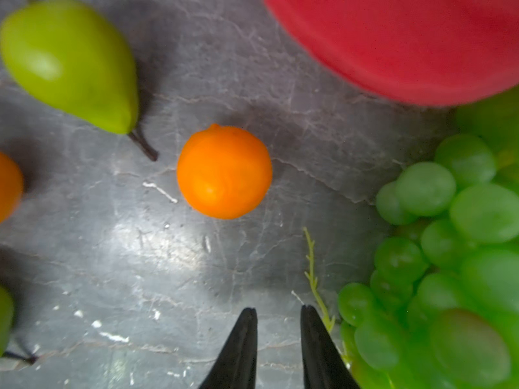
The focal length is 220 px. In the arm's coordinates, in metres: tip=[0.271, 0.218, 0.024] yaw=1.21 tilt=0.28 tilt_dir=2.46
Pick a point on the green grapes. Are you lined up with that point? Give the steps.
Green grapes: pixel (478, 235)
Going straight down, the gripper lands at: (272, 291)
Error right in the picture ≈ 0.067 m
Error up in the picture ≈ 0.041 m
Picture right, in the arm's axes = (cos(yaw), sin(yaw)) = (cos(1.21), sin(1.21)) = (0.353, 0.936)
Picture up, in the arm's axes = (-sin(yaw), cos(yaw)) = (-0.936, 0.353)
Move = error right × picture right + error up × picture up = 0.067 × (0.353, 0.936) + 0.041 × (-0.936, 0.353) = (-0.015, 0.077) m
New position = tip + move = (0.271, 0.218) + (-0.015, 0.077) = (0.256, 0.295) m
Length of the move = √((-0.015)² + 0.077²) = 0.078 m
Lined up (within 0.02 m)? 0.078 ≥ 0.02, so no
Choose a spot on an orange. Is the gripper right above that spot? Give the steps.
Orange: pixel (224, 172)
Going straight down, the gripper lands at: (272, 291)
Error right in the picture ≈ -0.017 m
Error up in the picture ≈ 0.061 m
Picture right, in the arm's axes = (cos(yaw), sin(yaw)) = (cos(1.21), sin(1.21)) = (0.353, 0.936)
Picture up, in the arm's axes = (-sin(yaw), cos(yaw)) = (-0.936, 0.353)
Move = error right × picture right + error up × picture up = -0.017 × (0.353, 0.936) + 0.061 × (-0.936, 0.353) = (-0.063, 0.006) m
New position = tip + move = (0.271, 0.218) + (-0.063, 0.006) = (0.208, 0.224) m
Length of the move = √((-0.063)² + 0.006²) = 0.063 m
Lined up (within 0.02 m)? 0.063 ≥ 0.02, so no
